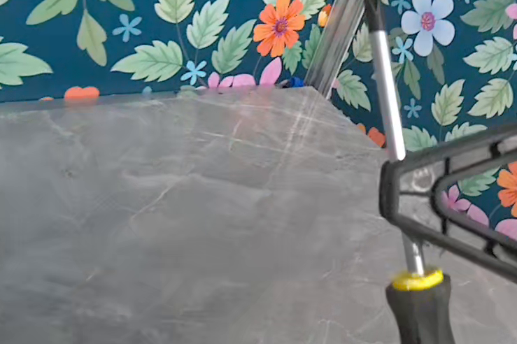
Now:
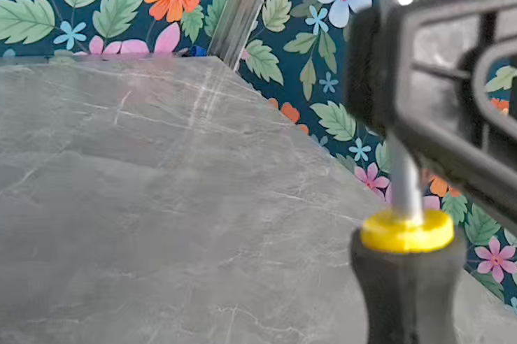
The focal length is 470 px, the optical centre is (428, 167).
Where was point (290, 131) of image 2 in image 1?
[377, 155]
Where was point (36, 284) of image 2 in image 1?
[168, 290]
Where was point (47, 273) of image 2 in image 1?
[177, 281]
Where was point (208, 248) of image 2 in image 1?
[307, 263]
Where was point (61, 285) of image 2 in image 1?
[188, 291]
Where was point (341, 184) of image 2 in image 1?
hidden
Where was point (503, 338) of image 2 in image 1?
out of view
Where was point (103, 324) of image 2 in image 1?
[220, 327]
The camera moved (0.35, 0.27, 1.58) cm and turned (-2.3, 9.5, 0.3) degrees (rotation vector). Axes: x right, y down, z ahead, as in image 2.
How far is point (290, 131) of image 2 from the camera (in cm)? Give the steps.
Match in image 1: (377, 155)
Lens distortion: small
Without the rotation = (377, 155) rotated by (2.3, -9.5, -0.3) degrees = (296, 136)
Parallax in x = 296 - 290 = 6 px, too small to triangulate
Estimated depth ≈ 63.3 cm
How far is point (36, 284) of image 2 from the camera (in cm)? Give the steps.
Match in image 1: (168, 290)
Lens distortion: small, but non-square pixels can throw off triangulation
Estimated depth ≈ 30.3 cm
